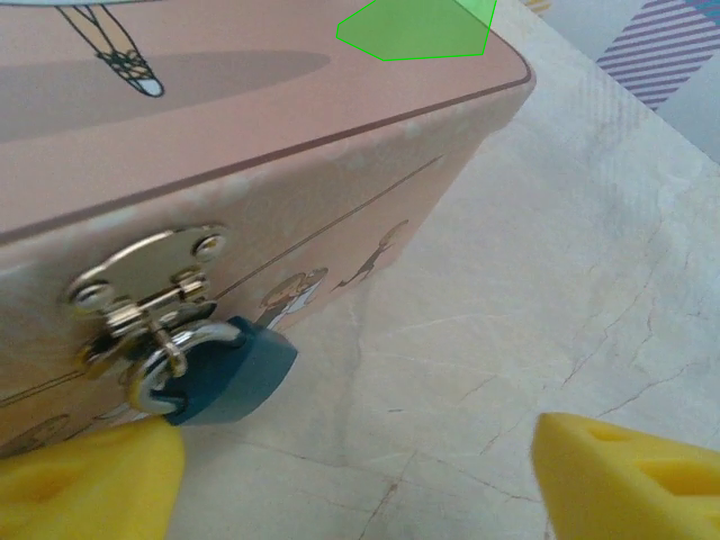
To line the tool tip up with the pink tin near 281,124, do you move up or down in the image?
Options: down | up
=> up
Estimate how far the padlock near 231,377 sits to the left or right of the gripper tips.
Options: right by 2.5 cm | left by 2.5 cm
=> left by 2.5 cm
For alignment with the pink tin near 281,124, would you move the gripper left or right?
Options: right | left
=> left
